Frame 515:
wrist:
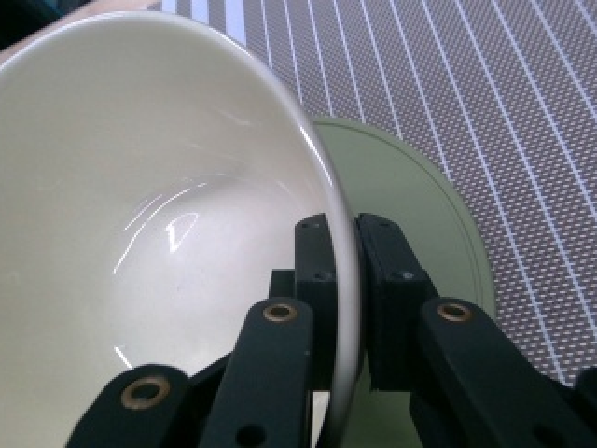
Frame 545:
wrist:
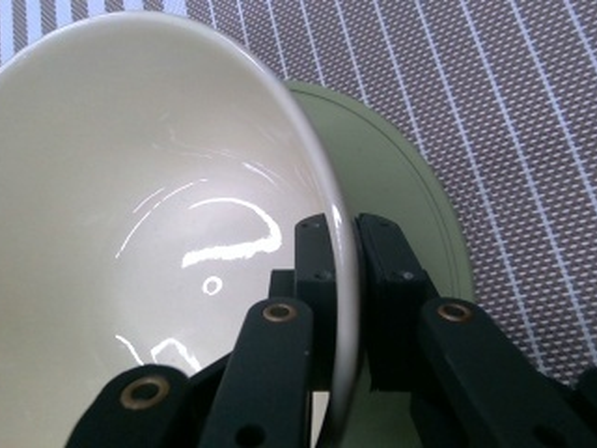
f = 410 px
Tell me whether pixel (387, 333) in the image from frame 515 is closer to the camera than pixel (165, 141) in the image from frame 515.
yep

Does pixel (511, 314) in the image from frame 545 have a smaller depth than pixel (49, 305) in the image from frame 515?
yep

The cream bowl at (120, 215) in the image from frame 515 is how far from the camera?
18.0 cm

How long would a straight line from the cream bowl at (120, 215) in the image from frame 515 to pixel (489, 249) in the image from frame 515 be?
15.0 cm

